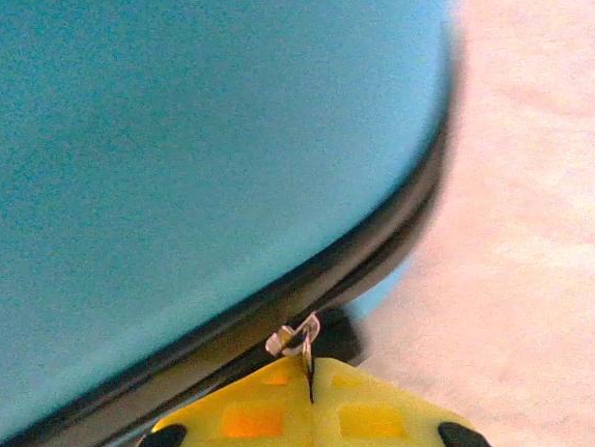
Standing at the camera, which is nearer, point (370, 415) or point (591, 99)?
point (370, 415)

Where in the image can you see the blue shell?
(165, 112)

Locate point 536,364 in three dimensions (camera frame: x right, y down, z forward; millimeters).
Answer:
(93, 55, 155)

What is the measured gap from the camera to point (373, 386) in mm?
75

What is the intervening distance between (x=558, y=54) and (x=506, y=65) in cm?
2.6

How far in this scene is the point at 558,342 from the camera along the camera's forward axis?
15.6 centimetres

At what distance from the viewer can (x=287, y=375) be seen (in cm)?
8.1

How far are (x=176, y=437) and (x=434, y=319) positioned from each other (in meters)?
0.134

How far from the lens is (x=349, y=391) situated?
0.243 ft

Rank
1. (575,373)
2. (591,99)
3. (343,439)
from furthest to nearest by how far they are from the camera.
1. (591,99)
2. (575,373)
3. (343,439)

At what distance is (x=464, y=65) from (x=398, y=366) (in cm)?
16.1

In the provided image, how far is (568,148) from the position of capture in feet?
0.612

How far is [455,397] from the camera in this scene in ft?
0.516

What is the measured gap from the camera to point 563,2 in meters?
0.220

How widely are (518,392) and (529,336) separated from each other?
0.022 meters

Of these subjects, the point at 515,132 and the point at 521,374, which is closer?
the point at 521,374

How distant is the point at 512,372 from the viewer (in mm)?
156

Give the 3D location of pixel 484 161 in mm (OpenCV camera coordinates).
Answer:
(90, -30, 194)
